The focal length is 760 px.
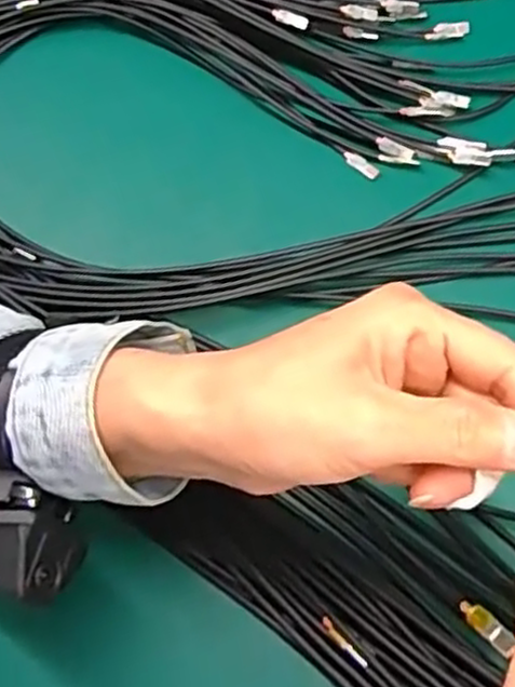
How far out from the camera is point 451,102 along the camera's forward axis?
0.442 metres

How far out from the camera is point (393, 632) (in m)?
0.350

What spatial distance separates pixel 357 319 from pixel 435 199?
212mm

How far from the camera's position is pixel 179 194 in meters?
0.500

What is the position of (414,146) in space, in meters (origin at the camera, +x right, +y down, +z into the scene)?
(0.094, -0.118, 0.438)

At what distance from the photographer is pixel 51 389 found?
28.7 centimetres

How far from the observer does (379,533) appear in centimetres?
36.6

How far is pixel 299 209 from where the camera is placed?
1.502ft

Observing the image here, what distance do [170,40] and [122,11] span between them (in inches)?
1.63

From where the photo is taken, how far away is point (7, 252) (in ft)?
1.470

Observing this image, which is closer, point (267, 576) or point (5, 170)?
point (267, 576)

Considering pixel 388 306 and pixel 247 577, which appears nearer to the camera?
pixel 388 306

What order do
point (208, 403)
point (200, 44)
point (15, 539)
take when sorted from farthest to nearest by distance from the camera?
point (200, 44) > point (15, 539) > point (208, 403)

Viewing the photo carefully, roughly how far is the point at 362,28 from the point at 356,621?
345 mm

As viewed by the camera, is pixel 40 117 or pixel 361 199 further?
pixel 40 117

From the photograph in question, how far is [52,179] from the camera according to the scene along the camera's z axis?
525 mm

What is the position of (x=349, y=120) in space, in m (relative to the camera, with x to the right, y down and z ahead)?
(0.057, -0.137, 0.449)

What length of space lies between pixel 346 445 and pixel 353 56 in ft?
1.061

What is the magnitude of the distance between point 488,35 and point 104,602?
39.1 cm

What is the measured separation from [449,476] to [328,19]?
349 millimetres

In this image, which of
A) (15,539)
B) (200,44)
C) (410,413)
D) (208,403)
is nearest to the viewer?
(410,413)

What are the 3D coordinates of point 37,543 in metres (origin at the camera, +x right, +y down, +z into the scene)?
(-0.079, 0.069, 0.301)

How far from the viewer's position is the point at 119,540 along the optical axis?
0.387 m
